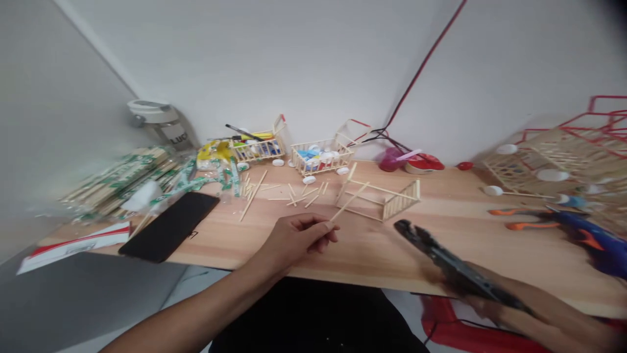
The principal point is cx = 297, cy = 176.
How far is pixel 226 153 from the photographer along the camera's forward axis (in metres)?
0.43

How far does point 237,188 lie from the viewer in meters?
0.37

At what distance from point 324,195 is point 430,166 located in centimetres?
34.2

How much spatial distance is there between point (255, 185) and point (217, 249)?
186 millimetres

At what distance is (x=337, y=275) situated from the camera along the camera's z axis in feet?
0.77

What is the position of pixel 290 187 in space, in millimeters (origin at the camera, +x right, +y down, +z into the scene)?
(-18, 35, 383)

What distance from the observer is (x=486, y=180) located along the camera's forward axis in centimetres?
41.3

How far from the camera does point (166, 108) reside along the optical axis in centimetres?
35.6

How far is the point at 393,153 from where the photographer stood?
434 millimetres

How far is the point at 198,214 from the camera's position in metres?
0.33

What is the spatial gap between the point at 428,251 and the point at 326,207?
179 millimetres

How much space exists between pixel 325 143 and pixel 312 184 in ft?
0.52

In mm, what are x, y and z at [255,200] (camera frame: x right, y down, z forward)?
(-95, 71, 349)

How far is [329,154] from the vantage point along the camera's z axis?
386 mm

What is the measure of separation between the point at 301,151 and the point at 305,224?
0.811 ft

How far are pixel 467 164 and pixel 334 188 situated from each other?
414 millimetres

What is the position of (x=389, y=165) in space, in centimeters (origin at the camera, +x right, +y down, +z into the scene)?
(25.4, -3.9, 42.9)

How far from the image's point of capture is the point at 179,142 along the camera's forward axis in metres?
0.42
